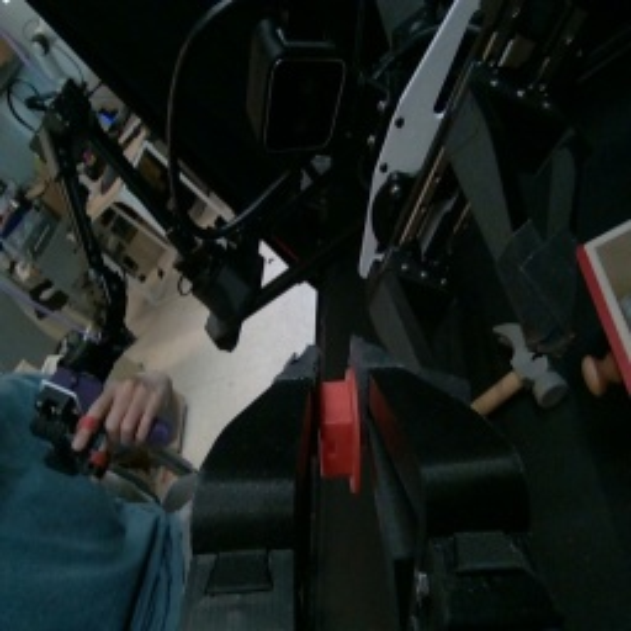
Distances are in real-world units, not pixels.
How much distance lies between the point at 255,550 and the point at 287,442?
1.8cm

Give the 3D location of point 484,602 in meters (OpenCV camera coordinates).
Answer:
(0.028, 0.036, 0.064)

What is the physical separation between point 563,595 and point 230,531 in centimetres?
35.4

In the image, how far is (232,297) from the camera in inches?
33.05

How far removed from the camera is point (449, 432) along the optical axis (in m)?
0.082

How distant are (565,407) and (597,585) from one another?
117mm

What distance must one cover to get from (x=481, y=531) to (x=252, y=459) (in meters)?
0.045

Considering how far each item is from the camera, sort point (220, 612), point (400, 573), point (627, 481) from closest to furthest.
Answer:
point (220, 612)
point (400, 573)
point (627, 481)

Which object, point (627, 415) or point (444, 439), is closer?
point (444, 439)

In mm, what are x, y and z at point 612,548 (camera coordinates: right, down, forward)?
(237, 139, 306)

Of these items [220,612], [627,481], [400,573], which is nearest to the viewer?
[220,612]

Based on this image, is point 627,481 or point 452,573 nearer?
point 452,573

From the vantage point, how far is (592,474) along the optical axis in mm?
334

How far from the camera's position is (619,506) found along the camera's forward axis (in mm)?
314

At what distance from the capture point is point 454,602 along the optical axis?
64 millimetres

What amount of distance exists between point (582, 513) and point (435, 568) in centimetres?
34.5

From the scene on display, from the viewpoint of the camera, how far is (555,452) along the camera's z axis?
14.20 inches

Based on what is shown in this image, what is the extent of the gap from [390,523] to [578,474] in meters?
0.325

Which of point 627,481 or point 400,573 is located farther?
point 627,481

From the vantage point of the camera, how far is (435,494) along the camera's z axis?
2.80 inches

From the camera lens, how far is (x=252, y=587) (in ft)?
0.223

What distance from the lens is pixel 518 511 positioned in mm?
71

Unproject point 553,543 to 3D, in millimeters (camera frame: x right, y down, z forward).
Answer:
(206, 147, 331)
